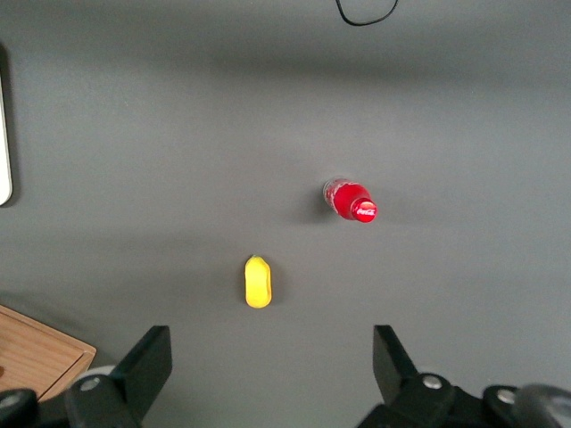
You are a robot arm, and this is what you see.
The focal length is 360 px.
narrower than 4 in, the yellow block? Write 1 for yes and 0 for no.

1

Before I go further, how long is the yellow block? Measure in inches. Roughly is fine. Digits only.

3

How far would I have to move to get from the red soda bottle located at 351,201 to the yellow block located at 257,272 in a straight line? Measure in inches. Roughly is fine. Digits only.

8

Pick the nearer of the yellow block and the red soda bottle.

red soda bottle

